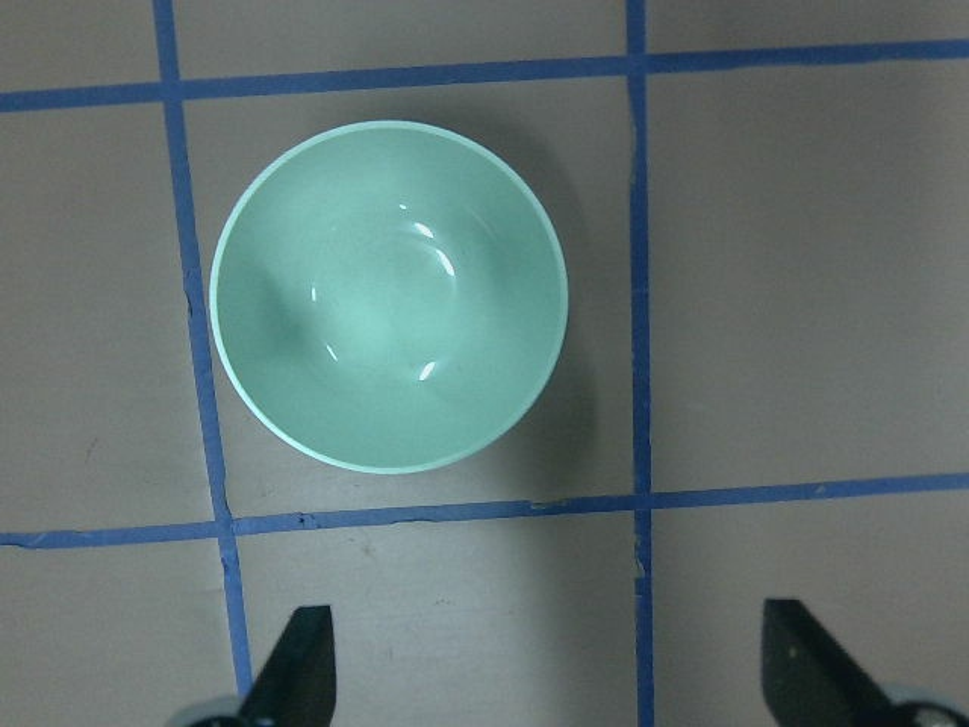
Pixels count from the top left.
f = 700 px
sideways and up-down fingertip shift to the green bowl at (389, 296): Left: 6.6 cm, then up: 7.0 cm
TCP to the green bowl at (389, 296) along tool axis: 22.0 cm
